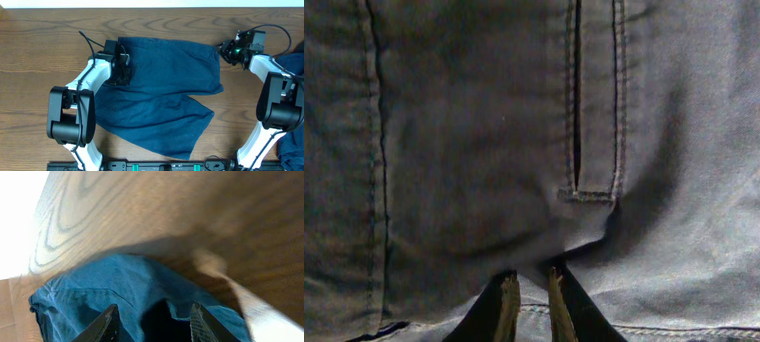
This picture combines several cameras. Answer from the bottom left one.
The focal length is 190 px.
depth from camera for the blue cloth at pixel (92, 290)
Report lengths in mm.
215 millimetres

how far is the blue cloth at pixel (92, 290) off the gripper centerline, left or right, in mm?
Left: 71 millimetres

